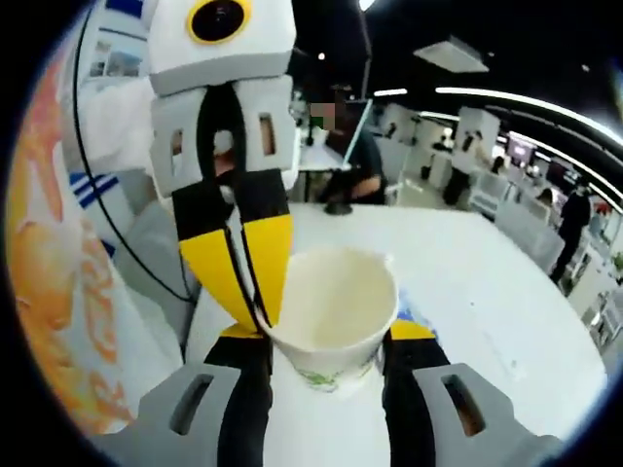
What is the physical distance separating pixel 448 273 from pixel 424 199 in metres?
3.283

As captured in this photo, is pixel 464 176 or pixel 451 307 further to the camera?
pixel 464 176

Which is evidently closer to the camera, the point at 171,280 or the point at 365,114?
the point at 171,280

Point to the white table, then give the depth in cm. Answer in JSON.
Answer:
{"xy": [487, 282], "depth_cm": 44.4}

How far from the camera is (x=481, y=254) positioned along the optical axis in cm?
56.7

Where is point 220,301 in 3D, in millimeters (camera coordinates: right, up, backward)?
(-43, -31, -75)

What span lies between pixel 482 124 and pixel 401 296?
4457 mm

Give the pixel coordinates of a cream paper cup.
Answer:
(336, 302)

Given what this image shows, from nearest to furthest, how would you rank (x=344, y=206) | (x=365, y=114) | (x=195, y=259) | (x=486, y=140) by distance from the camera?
(x=195, y=259) → (x=365, y=114) → (x=344, y=206) → (x=486, y=140)

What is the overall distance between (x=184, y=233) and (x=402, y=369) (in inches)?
3.97

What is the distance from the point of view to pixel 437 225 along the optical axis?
72.1cm

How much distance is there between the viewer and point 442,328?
326 mm

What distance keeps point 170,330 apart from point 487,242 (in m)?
0.990

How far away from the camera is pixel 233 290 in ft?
0.246

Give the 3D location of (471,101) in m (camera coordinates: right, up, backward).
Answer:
(3.118, 2.653, -2.871)

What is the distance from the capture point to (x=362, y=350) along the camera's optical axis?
7.1 cm

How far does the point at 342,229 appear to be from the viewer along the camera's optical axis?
2.025ft

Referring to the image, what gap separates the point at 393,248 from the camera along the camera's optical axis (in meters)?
0.557

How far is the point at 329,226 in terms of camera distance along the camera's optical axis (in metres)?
0.623
